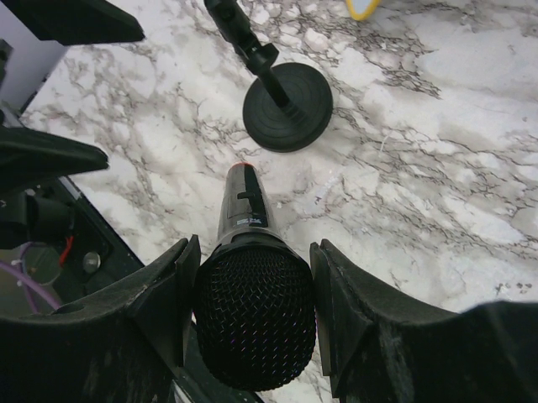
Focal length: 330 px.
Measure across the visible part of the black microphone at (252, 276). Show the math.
Actual size ~ 4.5 cm
Edges: (196, 279), (311, 273)
Size in the image = sqrt((311 - 196)**2 + (279 - 273)**2) = 115 px
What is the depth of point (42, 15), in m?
0.195
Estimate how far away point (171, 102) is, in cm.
47.0
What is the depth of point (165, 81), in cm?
48.0
